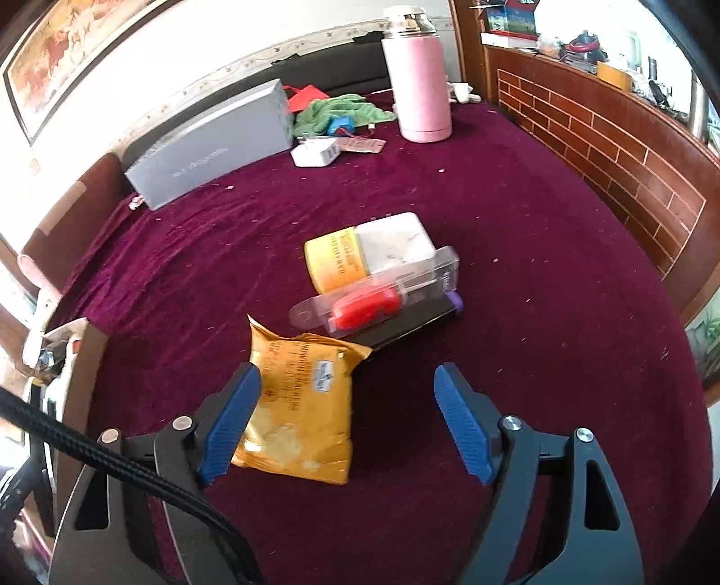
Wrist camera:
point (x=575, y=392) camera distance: 0.111 meters
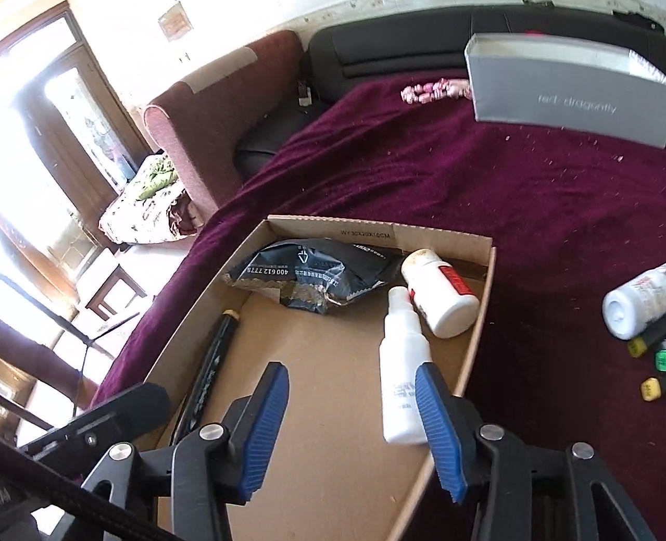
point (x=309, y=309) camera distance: 0.239 meters
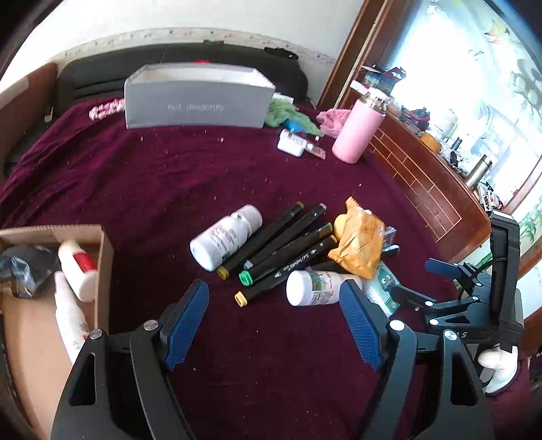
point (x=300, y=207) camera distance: 0.270 meters
